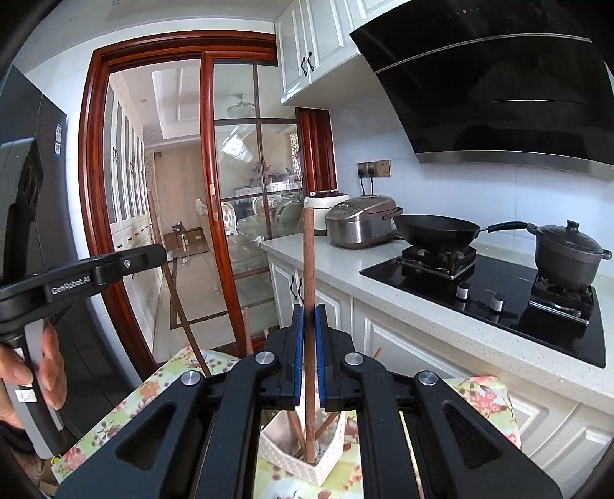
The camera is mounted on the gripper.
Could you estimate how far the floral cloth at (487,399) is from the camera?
29 centimeters

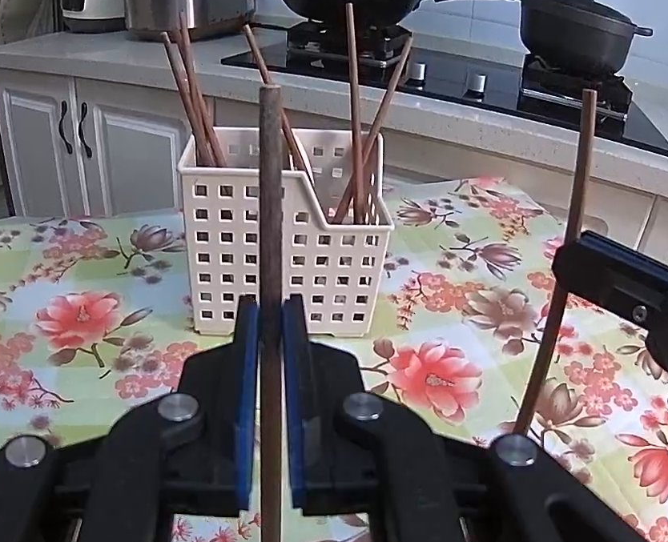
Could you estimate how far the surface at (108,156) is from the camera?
98 centimeters

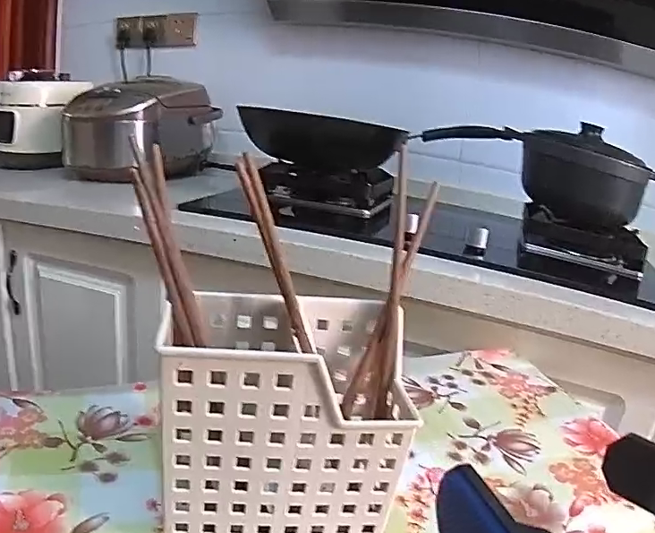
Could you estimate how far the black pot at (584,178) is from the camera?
78 centimeters

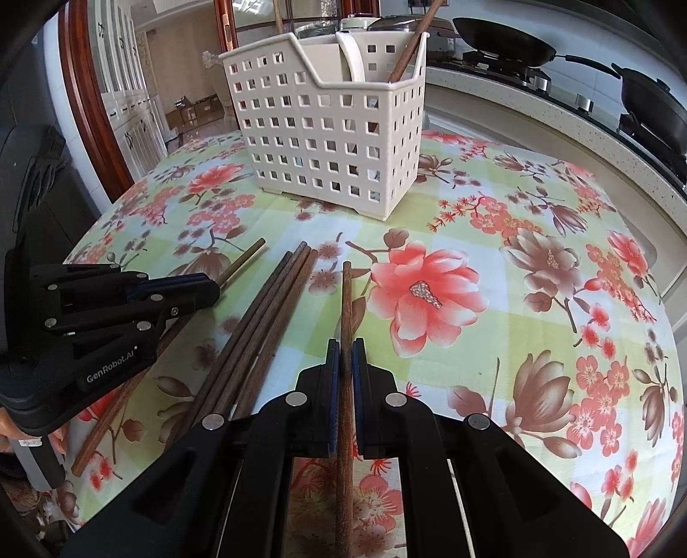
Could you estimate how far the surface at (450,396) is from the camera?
12 centimeters

